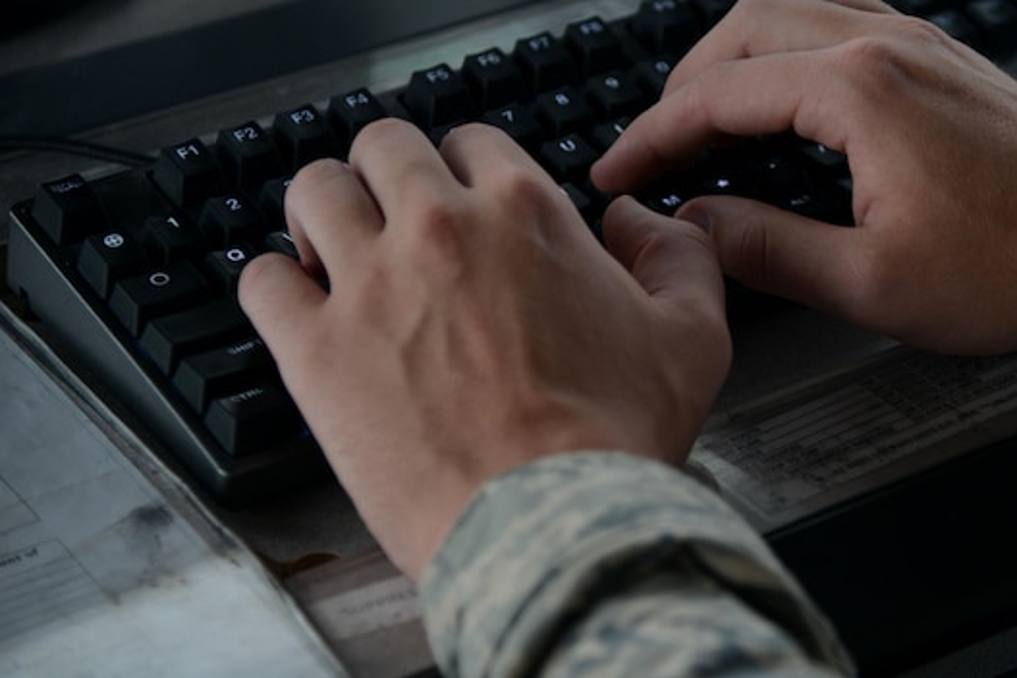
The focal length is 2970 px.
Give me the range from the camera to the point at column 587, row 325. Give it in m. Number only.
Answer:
0.796
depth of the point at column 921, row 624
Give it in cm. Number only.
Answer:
81.2
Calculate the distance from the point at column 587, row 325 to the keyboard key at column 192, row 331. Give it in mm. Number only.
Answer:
115
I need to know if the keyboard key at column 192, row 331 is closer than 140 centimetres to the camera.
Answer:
Yes
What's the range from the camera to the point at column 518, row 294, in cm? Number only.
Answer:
79.0
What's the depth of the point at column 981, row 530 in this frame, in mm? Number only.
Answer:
832
